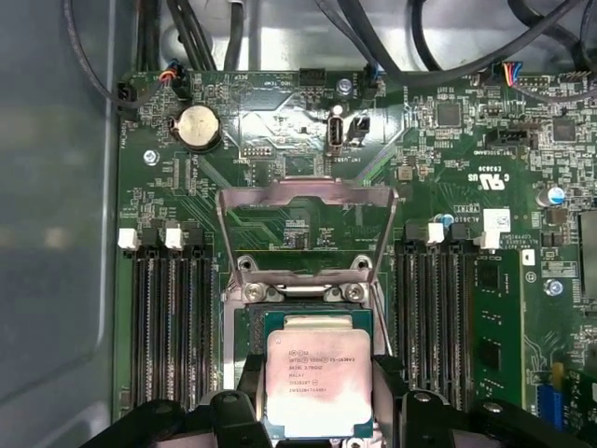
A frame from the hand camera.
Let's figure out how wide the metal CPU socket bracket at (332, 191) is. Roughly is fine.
About 51 mm
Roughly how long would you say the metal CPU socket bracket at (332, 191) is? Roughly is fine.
About 80 mm
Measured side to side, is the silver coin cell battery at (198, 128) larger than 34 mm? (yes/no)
No
